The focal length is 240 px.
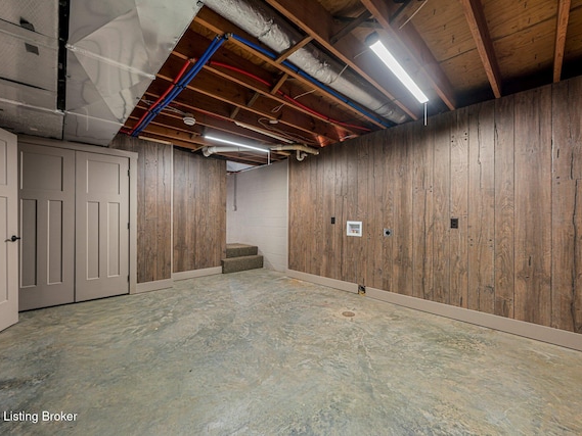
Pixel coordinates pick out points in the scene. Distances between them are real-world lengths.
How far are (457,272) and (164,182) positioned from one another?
15.4ft

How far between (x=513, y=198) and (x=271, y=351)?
2968 mm

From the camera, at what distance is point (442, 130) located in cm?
302

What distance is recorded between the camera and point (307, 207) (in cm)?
471

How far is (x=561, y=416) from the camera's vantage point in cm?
149

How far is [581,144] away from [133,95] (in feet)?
13.6

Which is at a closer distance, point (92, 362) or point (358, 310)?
point (92, 362)

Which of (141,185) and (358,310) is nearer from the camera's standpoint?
(358,310)

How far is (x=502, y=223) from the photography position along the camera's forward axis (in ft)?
8.61

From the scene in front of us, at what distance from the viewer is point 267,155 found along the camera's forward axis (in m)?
5.09

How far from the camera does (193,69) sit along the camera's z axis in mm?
2085

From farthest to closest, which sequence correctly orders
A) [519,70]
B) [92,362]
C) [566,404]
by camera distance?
[519,70]
[92,362]
[566,404]

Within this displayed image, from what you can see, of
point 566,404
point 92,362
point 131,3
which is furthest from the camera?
point 92,362

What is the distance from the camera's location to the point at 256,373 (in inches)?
72.6

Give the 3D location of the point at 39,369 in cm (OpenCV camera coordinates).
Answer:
(-200, 120, 186)

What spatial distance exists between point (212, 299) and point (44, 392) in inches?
77.4

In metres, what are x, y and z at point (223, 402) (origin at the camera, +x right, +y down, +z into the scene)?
(-0.45, 1.22, 1.55)

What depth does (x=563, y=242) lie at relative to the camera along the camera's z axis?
7.63 ft

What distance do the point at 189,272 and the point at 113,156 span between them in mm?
2399

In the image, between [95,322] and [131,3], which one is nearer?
[131,3]

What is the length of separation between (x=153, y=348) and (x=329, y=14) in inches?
125

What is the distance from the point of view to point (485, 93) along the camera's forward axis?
9.05 ft

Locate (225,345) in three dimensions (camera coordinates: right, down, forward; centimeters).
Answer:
(-62, 121, 224)
